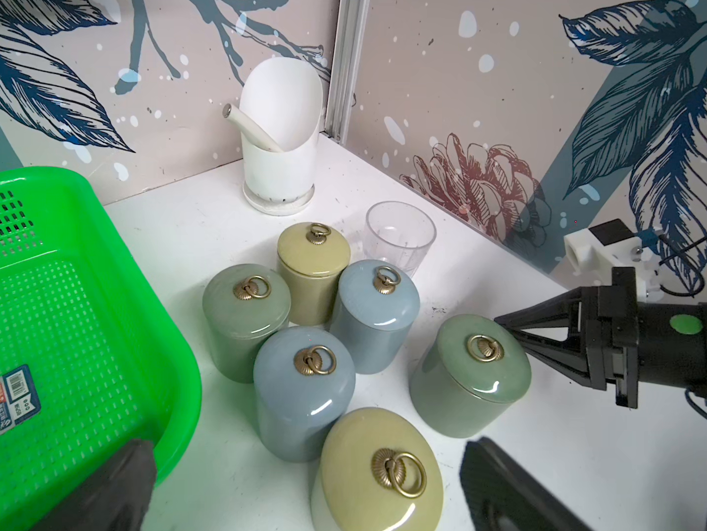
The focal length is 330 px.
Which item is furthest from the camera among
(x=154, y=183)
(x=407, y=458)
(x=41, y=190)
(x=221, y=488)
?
(x=154, y=183)

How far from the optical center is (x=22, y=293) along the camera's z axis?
0.328 m

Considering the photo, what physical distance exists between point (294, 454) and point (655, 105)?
1.800ft

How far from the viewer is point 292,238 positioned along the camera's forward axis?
1.130 feet

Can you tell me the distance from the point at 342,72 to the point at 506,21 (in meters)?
0.312

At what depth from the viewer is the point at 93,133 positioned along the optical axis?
17.27 inches

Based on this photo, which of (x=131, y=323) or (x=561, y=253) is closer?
(x=131, y=323)

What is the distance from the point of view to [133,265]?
0.887ft

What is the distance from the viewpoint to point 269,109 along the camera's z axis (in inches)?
19.20

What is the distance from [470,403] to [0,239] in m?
0.516

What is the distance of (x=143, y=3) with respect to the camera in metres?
0.414

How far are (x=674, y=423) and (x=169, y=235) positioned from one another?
24.77 inches

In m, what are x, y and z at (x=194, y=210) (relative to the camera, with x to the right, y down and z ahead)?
(-0.246, -0.079, 0.483)

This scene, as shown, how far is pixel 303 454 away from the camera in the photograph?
27.2 centimetres

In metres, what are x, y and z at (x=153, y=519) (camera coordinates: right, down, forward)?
(-0.155, 0.183, 0.240)

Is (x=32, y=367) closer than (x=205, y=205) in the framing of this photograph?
Yes

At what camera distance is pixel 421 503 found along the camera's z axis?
0.685 ft

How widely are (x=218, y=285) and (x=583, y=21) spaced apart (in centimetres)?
52.9

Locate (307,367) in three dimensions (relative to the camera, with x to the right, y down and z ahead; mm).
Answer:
(-36, 72, 249)

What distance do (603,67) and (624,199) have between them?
164 millimetres

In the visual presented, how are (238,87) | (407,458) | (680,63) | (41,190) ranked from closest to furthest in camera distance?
(407,458)
(41,190)
(680,63)
(238,87)

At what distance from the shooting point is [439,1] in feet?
1.785

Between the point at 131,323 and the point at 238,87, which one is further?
the point at 238,87
